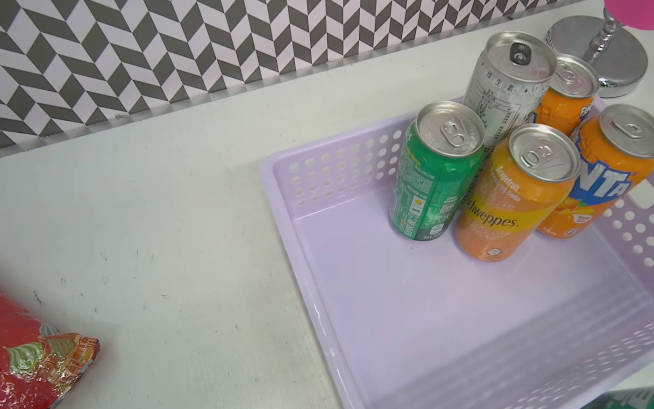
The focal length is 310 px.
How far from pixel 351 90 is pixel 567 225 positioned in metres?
0.31

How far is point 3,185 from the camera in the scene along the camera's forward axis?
38.4 centimetres

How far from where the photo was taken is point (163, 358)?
0.27 m

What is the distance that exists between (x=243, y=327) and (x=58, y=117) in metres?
0.34

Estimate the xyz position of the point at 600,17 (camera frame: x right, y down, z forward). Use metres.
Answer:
(0.473, -0.300, 0.557)

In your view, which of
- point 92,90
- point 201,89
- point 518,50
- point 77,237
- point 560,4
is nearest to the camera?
point 518,50

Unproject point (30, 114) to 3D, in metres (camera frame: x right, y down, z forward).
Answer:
(-0.335, -0.090, 0.409)

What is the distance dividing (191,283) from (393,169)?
0.23 meters

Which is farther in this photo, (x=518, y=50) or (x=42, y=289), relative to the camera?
(x=42, y=289)

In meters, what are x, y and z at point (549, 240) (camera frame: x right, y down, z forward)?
(0.245, 0.036, 0.324)

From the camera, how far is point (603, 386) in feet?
0.58

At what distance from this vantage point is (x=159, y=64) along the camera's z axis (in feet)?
1.39

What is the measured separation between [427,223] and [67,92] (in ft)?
1.40

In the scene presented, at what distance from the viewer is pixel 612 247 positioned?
315mm

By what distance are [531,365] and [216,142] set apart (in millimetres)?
408

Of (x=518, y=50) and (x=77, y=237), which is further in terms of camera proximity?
(x=77, y=237)

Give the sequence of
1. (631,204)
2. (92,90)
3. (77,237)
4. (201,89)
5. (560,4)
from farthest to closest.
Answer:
(560,4)
(201,89)
(92,90)
(77,237)
(631,204)

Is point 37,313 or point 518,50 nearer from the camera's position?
point 518,50

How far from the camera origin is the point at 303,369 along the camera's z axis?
0.26m

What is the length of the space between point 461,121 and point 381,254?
13.7cm

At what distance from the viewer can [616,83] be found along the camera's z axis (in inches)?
17.19

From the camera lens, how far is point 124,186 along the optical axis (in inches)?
14.93

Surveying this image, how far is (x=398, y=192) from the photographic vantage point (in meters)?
0.29
